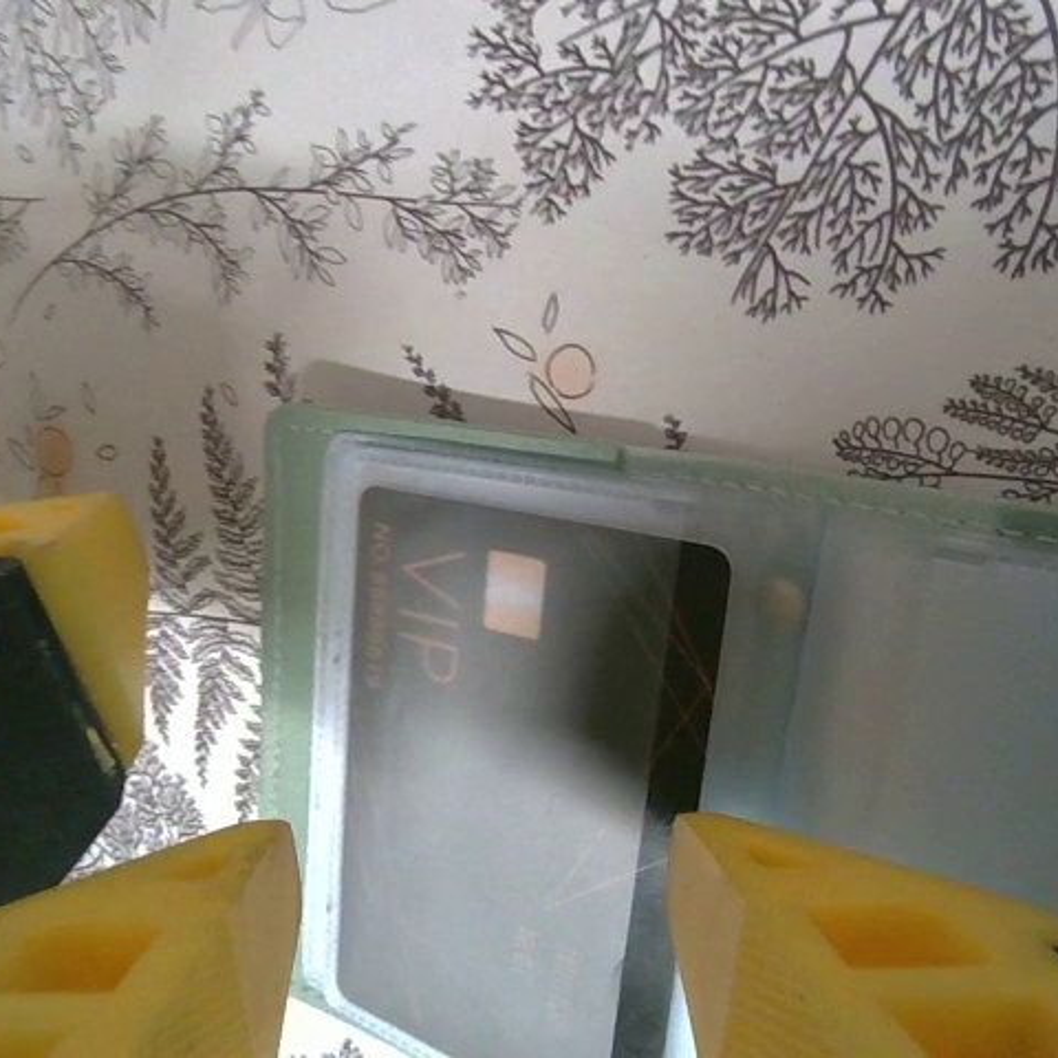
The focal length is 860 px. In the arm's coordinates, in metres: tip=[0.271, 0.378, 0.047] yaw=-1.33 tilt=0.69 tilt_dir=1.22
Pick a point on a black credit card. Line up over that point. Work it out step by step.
Black credit card: at (534, 671)
Where the gripper would land: (589, 784)
Error right in the image: about -0.007 m
Error up in the image: about 0.015 m
Image right, in the arm's axes = (cos(yaw), sin(yaw)) = (cos(-1.33), sin(-1.33)) = (0.238, -0.971)
Image up, in the arm's axes = (-sin(yaw), cos(yaw)) = (0.971, 0.238)
Move = error right * image right + error up * image up = -0.007 * (0.238, -0.971) + 0.015 * (0.971, 0.238) = (0.013, 0.010) m
Target = tip + move = (0.271, 0.378) + (0.013, 0.010) = (0.284, 0.388) m
Distance to move = sqrt(0.013^2 + 0.010^2) = 0.016 m
Lined up before the move (within 0.02 m)? 0.016 < 0.02, so yes
